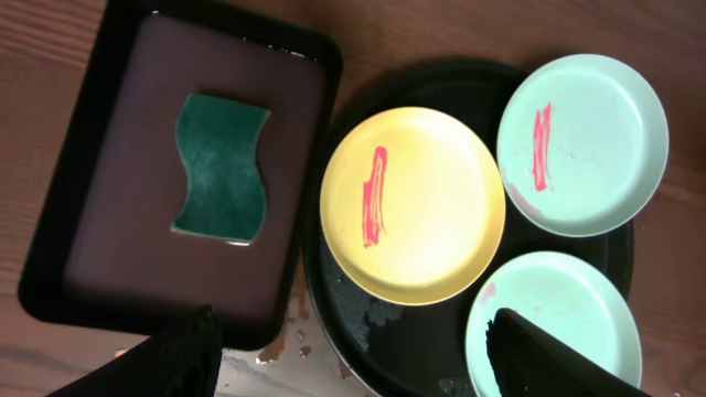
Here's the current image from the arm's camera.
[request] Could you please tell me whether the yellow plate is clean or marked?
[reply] Marked with red streaks
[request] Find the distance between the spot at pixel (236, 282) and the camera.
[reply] approximately 12.4 inches
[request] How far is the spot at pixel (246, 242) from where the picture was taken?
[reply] approximately 11.7 inches
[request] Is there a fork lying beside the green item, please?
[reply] No, there is no fork beside the green item.
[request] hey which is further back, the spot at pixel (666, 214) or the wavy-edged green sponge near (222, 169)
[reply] the spot at pixel (666, 214)
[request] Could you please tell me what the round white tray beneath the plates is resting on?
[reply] The round tray is actually black, and it is resting on a brown wood-grain surface.
